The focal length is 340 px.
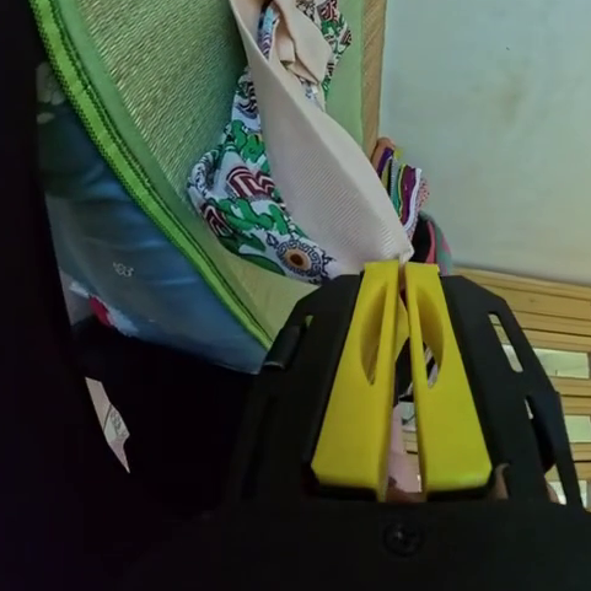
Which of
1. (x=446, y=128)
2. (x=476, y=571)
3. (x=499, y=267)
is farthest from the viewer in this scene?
(x=499, y=267)

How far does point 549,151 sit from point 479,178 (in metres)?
0.403

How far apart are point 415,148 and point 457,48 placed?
0.576m

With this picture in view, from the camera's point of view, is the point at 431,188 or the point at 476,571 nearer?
the point at 476,571

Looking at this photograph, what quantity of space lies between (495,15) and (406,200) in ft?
2.780

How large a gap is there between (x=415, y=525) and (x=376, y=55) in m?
1.400

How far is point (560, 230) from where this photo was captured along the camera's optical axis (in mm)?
1628

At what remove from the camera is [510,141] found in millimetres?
1273

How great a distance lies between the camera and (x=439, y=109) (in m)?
1.290

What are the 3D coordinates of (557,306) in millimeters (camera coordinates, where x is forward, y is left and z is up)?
(2110, -1972, -109)

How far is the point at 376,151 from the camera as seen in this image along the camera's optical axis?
152.7cm

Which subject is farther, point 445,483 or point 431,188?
point 431,188

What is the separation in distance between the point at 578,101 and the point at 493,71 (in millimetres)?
395

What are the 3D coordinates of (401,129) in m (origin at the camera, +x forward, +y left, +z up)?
(1.471, -0.466, 0.795)

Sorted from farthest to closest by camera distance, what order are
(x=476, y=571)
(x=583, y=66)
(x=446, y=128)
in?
(x=446, y=128) > (x=583, y=66) > (x=476, y=571)

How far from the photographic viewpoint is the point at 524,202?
1.562 m

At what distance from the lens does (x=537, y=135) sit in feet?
3.852

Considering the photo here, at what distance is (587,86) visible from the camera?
2.799ft

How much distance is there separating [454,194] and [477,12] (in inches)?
40.47

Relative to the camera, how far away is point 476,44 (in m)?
0.953

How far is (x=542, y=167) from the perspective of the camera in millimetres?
1311

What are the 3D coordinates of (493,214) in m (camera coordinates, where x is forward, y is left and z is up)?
(1.745, -1.136, 0.482)
